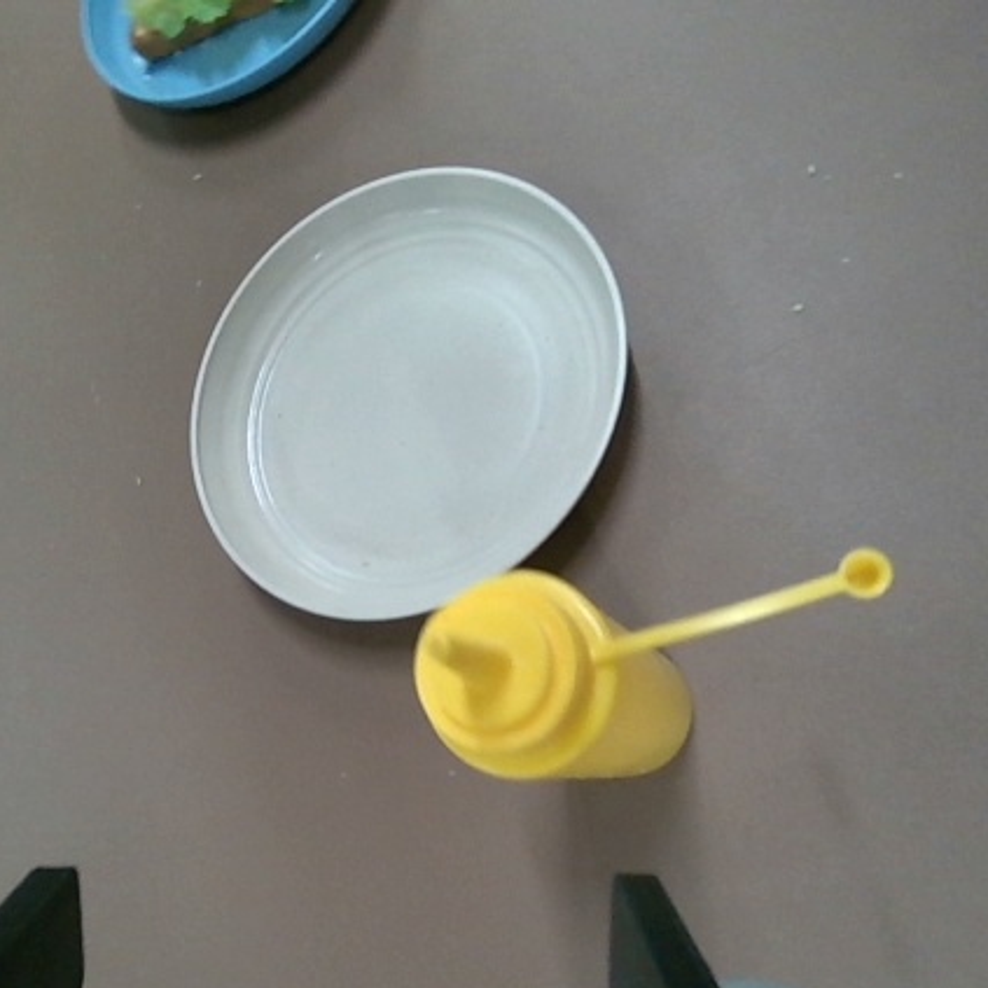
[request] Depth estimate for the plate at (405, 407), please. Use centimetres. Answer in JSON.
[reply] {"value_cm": 39.2}
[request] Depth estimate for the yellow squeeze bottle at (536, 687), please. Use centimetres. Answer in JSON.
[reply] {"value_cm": 18.9}
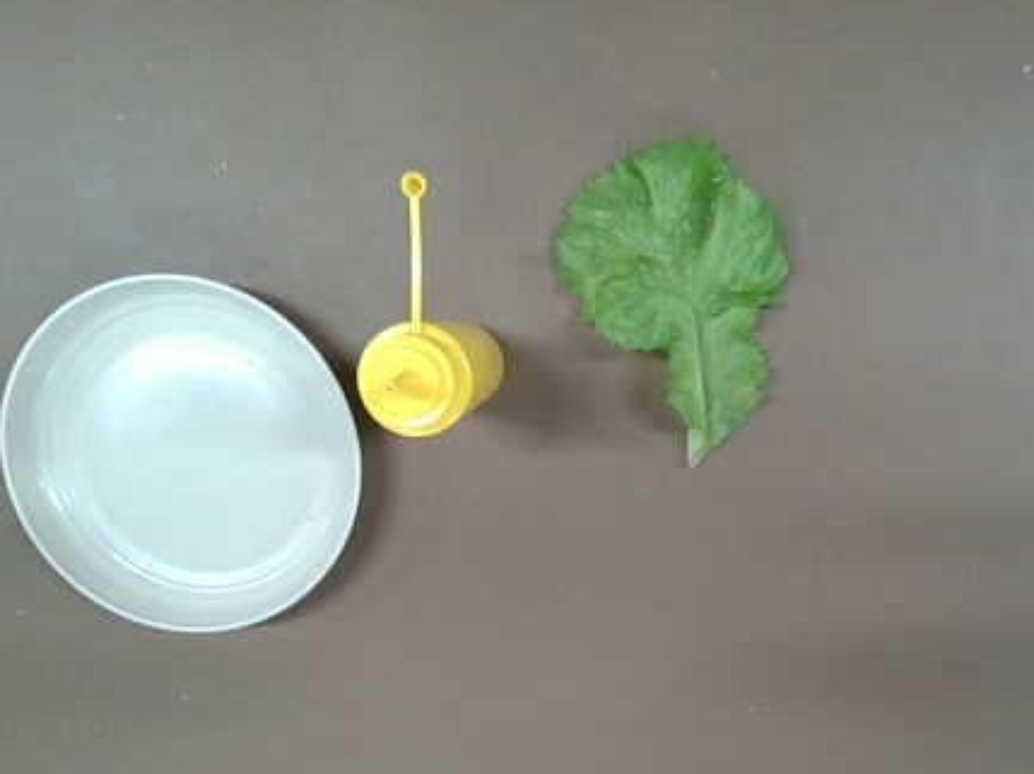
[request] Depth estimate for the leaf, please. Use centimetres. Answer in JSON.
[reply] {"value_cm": 49.8}
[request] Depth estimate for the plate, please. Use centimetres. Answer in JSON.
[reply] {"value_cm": 52.5}
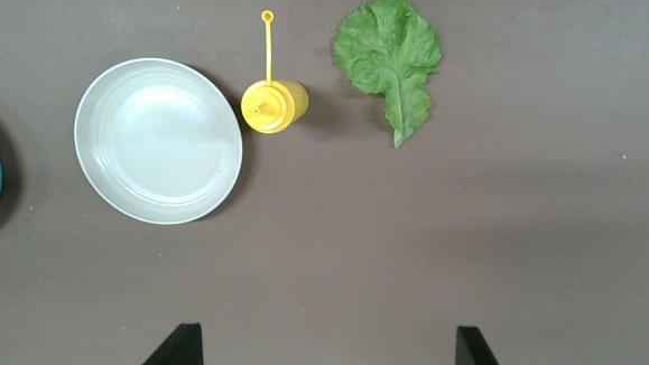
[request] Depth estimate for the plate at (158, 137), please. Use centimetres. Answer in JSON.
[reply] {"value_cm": 52.6}
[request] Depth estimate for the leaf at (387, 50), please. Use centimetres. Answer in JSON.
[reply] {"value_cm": 49.7}
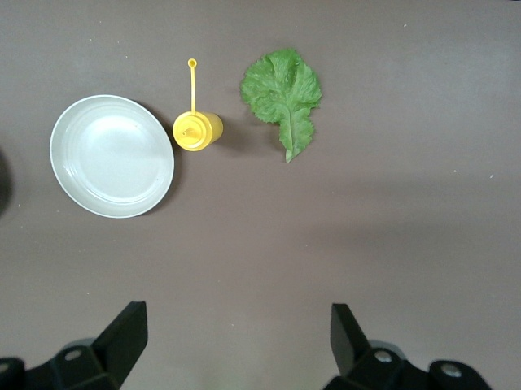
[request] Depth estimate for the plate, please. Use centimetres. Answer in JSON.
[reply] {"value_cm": 51.5}
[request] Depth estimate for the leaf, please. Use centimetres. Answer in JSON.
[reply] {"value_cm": 48.6}
